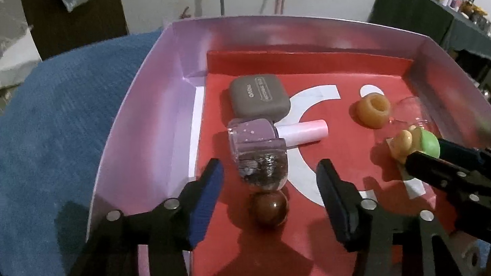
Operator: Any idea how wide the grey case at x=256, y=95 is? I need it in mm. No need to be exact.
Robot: 50 millimetres
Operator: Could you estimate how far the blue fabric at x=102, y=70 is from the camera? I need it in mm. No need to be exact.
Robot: 218 millimetres
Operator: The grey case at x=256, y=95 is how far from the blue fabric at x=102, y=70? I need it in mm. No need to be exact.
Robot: 228 millimetres
